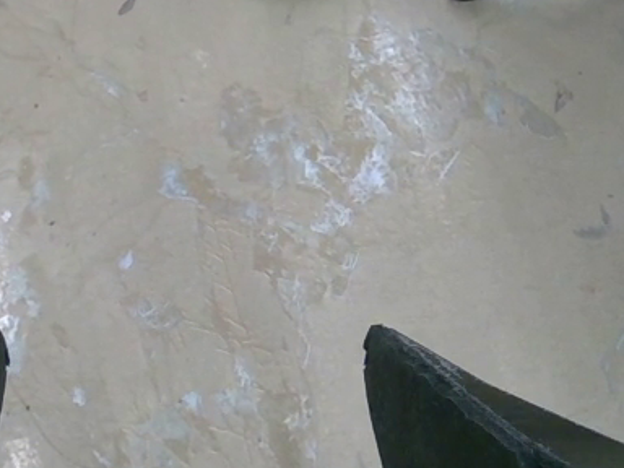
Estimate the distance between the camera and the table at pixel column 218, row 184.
Somewhere near 0.362 m.

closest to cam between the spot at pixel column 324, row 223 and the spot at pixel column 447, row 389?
the spot at pixel column 447, row 389

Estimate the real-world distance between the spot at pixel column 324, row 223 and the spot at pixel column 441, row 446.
Estimated: 0.254 m.

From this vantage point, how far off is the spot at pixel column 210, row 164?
0.364 m.

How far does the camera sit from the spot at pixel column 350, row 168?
Approximately 0.370 m.

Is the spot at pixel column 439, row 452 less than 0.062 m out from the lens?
No

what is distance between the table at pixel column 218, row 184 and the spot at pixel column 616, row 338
Just about 0.202 m.

